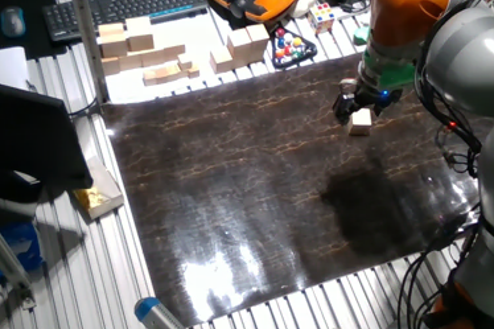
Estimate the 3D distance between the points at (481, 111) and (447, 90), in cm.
5.7
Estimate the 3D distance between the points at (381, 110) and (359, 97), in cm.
11.0
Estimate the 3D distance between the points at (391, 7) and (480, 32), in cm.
17.9
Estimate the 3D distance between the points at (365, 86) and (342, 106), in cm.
6.9
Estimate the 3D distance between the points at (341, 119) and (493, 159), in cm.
59.4
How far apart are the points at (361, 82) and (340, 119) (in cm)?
12.3
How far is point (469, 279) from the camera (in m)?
0.923
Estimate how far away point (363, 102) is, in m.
1.252
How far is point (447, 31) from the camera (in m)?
0.873
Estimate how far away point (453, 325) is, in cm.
94.6
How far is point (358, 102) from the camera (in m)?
1.255
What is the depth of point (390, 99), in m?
1.307
